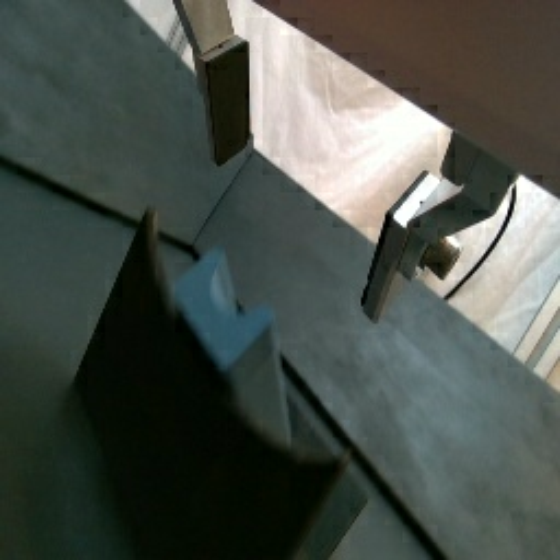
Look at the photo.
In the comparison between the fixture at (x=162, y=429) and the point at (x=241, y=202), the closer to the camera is the fixture at (x=162, y=429).
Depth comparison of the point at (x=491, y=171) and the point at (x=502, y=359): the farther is the point at (x=502, y=359).
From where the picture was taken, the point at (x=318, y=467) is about 3.9 inches away.
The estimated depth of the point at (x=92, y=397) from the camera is 6.3 inches.
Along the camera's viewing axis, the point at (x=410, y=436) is 12.5 inches out.
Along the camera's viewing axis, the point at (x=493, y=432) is 12.6 inches out.
